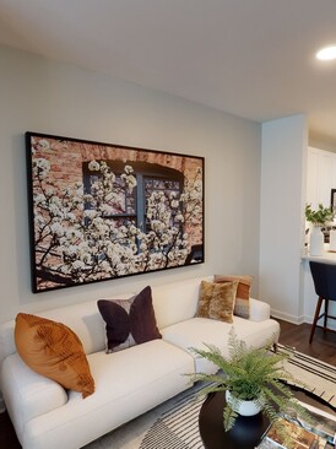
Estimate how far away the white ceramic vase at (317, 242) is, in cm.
379.7
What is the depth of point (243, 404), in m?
1.477
